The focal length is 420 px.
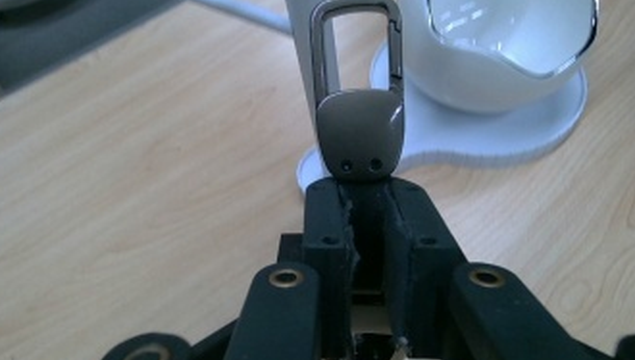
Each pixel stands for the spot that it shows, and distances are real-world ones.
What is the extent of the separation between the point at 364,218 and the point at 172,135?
280 mm

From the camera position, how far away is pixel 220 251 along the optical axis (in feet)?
0.948

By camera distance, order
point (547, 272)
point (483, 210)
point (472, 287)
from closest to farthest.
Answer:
point (472, 287), point (547, 272), point (483, 210)

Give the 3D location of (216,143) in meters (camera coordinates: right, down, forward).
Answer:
(-0.083, -0.030, 0.345)

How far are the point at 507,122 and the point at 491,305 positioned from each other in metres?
0.275

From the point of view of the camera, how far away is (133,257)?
0.294m

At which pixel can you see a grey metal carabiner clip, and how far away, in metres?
[358, 122], 0.116 metres

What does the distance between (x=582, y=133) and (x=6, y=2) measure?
1.879 meters

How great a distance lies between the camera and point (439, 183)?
0.300m

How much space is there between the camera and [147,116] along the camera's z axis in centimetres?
37.2

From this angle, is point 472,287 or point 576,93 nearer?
point 472,287

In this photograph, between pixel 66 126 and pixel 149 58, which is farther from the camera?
pixel 149 58

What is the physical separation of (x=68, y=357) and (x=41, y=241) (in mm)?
97

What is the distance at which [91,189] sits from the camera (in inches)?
13.07

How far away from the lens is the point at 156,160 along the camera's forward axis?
34.2 centimetres

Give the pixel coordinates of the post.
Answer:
(297, 24)

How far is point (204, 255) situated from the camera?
0.289 meters

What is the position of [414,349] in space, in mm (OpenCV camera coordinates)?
(20, 34, 83)

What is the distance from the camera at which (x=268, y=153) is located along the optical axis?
1.093 ft
